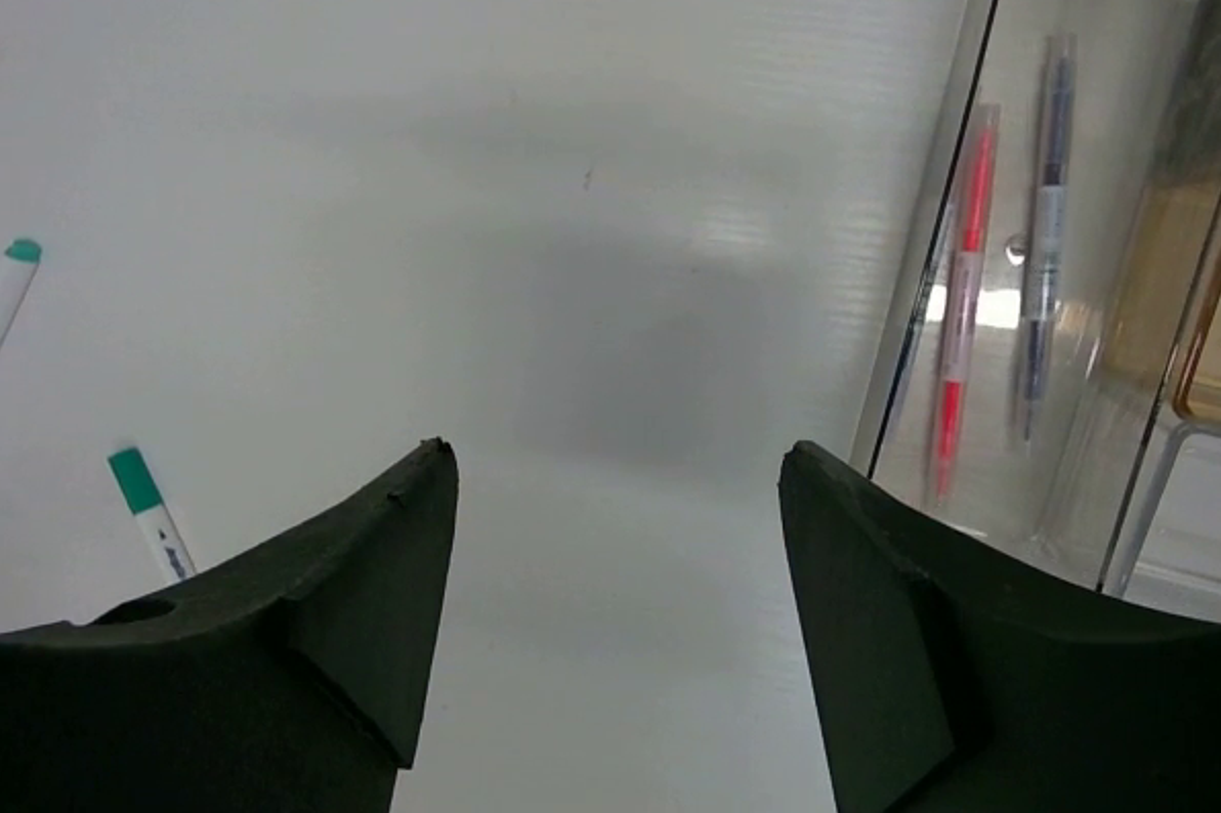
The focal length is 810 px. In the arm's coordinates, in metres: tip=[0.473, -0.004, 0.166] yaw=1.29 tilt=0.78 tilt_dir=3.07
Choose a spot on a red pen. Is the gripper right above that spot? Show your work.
Red pen: pixel (976, 197)
Going straight down, the gripper lands at: (712, 351)
Offset right in the image ≈ 0.097 m
Offset up in the image ≈ 0.059 m
Image right, in the arm's axes = (cos(yaw), sin(yaw)) = (cos(1.29), sin(1.29)) = (0.277, 0.961)
Image up, in the arm's axes = (-sin(yaw), cos(yaw)) = (-0.961, 0.277)
Move = offset right · image right + offset up · image up = 0.097 · (0.277, 0.961) + 0.059 · (-0.961, 0.277) = (-0.030, 0.110) m
New position = tip + move = (0.473, -0.004) + (-0.030, 0.110) = (0.443, 0.106) m
Length of the move = √((-0.030)² + 0.110²) = 0.114 m
Lined up (within 0.02 m)? 0.114 ≥ 0.02, so no
